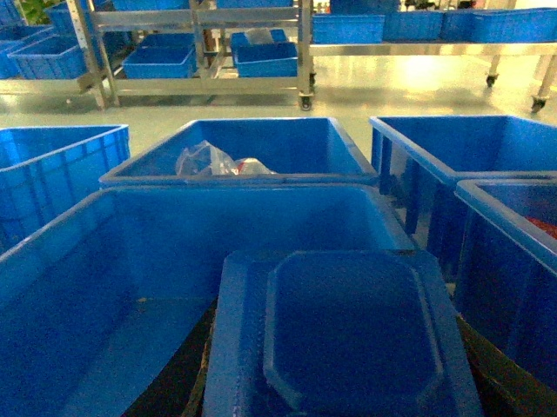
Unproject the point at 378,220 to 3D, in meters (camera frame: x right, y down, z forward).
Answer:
(0.087, 0.004, 0.332)

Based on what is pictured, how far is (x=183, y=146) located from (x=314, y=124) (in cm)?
31.1

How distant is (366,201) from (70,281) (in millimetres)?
307

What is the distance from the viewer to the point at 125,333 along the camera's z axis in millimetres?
409

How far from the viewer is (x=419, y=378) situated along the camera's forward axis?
0.198 ft

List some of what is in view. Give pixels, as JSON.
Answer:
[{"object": "large empty blue bin", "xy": [114, 287]}]

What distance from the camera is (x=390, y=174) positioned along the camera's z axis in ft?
2.344

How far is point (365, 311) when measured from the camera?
6.7 centimetres

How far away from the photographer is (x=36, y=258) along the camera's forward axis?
0.958 ft

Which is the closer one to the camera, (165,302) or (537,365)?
(537,365)

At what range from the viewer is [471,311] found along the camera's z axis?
15.44 inches

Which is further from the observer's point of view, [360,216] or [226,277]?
[360,216]

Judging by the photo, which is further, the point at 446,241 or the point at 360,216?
the point at 446,241

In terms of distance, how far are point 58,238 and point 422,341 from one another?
0.347 metres

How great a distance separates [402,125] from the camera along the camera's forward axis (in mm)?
833

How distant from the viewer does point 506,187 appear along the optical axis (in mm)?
395

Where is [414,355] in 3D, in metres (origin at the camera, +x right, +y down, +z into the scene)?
(0.023, 0.025, 0.063)

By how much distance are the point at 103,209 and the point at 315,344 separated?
0.395m
